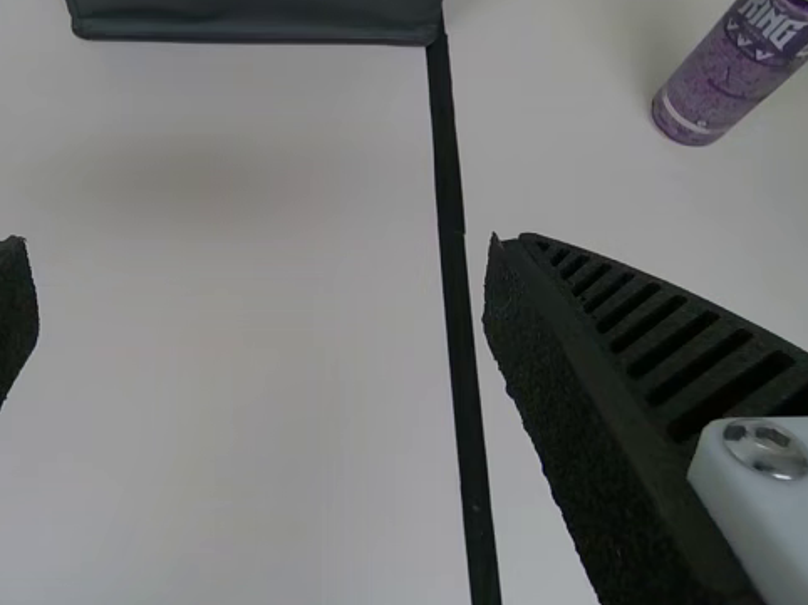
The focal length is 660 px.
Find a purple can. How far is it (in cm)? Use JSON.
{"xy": [746, 44], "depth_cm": 40.6}
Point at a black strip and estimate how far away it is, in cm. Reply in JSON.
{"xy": [448, 178], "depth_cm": 48.7}
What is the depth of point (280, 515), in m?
0.391
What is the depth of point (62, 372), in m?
0.425
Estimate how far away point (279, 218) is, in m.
0.472
